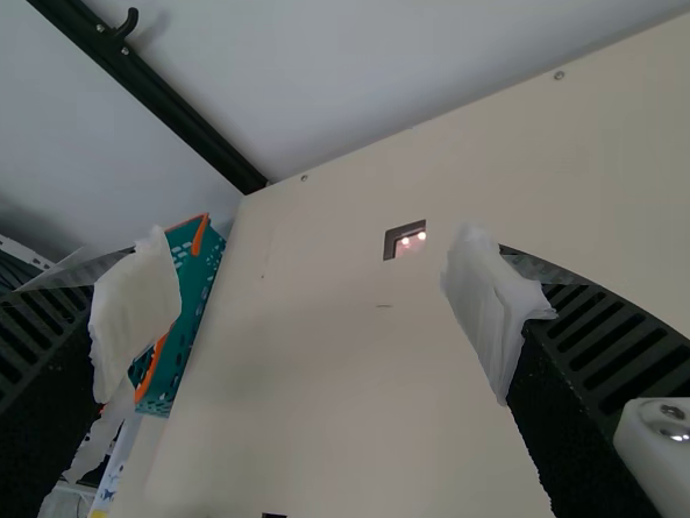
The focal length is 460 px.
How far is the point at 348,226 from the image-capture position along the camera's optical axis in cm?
68.8

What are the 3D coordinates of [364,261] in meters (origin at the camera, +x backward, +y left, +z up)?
(-0.630, -0.027, -0.003)

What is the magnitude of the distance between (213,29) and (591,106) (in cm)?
54.2

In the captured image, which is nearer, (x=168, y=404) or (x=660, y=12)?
(x=660, y=12)

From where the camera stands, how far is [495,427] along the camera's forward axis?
1.384ft

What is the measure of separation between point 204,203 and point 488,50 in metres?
0.663

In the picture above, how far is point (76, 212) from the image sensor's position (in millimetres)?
1133

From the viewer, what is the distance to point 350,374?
0.545 meters

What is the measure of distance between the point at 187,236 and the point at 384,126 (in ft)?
1.491

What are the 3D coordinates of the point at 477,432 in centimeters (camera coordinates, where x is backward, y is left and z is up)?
(-42.8, -12.4, -16.2)

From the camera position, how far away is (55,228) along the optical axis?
3.972ft

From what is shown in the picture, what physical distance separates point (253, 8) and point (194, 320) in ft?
1.647

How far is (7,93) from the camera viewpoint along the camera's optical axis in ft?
2.753

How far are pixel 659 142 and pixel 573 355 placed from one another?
0.508 metres

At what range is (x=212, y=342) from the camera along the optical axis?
0.736 meters

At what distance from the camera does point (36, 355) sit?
2.98 inches

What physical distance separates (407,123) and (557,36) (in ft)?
0.826

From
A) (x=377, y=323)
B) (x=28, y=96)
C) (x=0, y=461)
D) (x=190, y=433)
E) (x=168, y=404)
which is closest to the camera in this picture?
(x=0, y=461)

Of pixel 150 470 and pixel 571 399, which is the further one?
pixel 150 470

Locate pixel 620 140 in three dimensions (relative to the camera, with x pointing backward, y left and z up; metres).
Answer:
(-0.501, -0.302, 0.130)

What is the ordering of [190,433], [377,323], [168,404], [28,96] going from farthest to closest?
[28,96], [168,404], [190,433], [377,323]

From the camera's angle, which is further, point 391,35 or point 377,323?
point 391,35

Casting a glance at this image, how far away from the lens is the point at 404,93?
735mm
